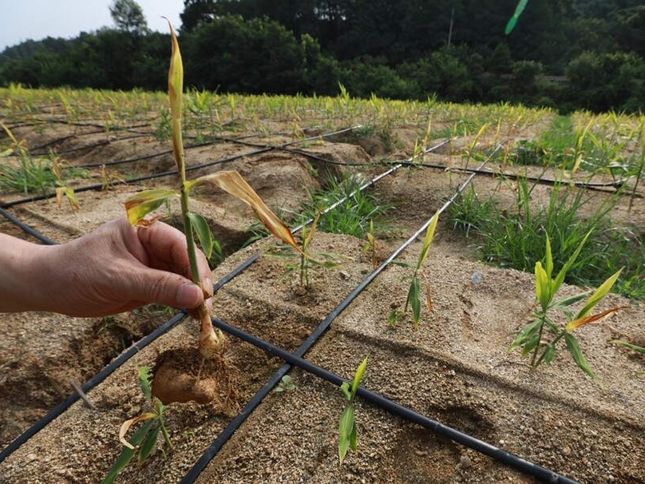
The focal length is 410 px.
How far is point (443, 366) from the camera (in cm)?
56.8
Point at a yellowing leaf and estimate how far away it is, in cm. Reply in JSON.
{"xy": [176, 101], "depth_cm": 34.2}
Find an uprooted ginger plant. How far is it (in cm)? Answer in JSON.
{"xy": [195, 219], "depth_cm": 38.6}
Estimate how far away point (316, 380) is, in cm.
55.2
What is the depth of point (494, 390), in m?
0.536
